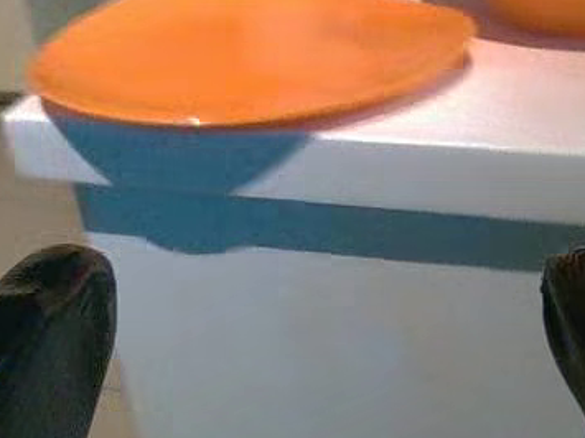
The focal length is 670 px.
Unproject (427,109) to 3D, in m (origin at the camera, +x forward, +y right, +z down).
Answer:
(0.309, 0.062, -0.050)

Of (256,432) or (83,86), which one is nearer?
(83,86)

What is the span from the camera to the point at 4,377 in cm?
6.5

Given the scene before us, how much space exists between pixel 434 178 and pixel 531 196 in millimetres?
41

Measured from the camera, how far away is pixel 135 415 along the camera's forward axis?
18.16 inches

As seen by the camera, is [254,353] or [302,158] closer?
[302,158]

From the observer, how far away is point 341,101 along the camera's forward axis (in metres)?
0.288

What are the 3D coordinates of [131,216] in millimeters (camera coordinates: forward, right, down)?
(356, -86, -1)

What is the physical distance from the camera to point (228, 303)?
37.9 centimetres

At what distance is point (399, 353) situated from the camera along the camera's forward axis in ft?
1.229

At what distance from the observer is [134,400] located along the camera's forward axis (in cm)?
45.1

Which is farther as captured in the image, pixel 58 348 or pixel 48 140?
pixel 48 140

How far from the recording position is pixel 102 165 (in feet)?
1.054

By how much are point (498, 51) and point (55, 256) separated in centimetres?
33.3

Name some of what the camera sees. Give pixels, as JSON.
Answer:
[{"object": "plate", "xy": [248, 48]}]

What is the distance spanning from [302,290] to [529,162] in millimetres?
139

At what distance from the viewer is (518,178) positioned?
0.933ft

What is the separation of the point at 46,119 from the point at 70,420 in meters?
0.261
